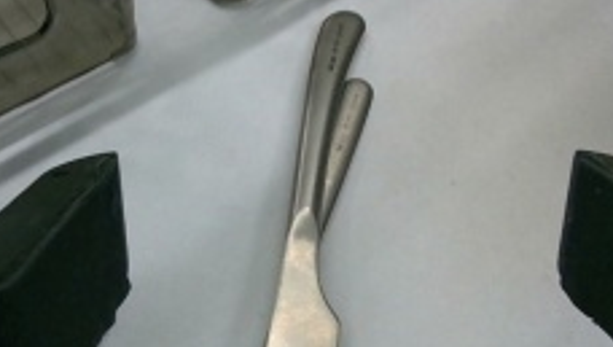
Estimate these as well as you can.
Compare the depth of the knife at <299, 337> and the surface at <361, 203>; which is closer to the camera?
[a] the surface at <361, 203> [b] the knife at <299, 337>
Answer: [b]
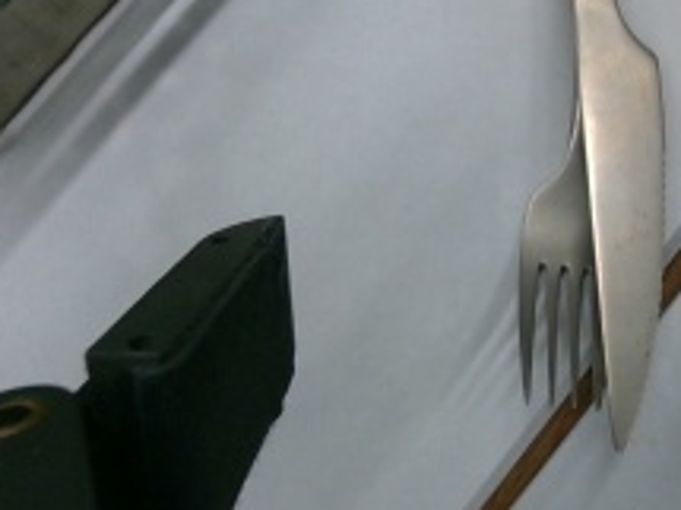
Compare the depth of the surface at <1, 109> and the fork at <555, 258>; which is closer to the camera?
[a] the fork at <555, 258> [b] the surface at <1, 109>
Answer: [a]
